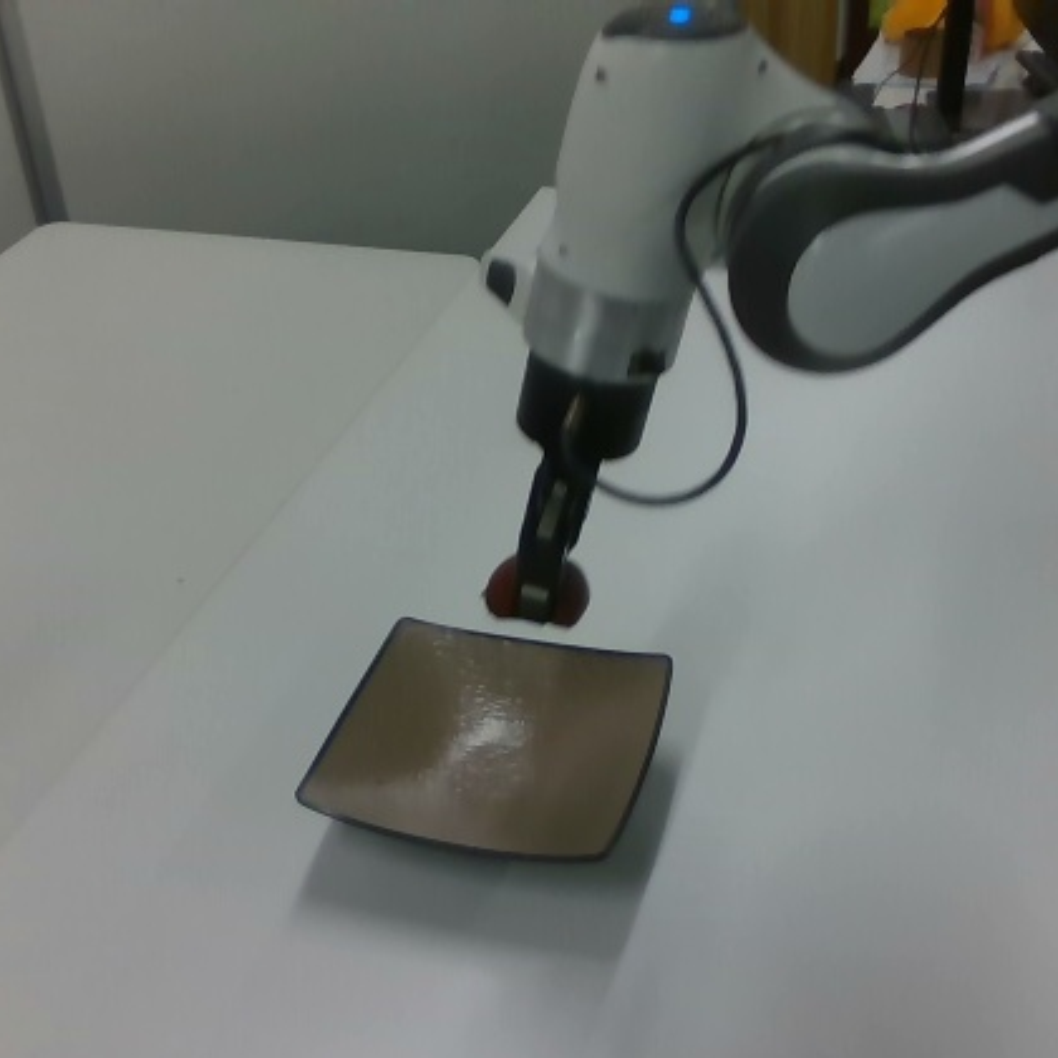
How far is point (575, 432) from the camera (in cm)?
85.0
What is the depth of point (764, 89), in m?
0.76
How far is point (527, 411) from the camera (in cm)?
86.5
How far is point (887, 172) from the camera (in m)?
0.69
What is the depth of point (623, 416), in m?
0.85
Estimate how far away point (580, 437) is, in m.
0.85
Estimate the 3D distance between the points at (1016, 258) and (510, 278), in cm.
27.5
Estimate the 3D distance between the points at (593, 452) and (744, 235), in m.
0.17
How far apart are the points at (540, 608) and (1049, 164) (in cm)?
38.1
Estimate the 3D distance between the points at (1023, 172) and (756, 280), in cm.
12.6
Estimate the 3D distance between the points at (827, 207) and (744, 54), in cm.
10.6
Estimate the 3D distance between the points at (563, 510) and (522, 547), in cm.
3.2
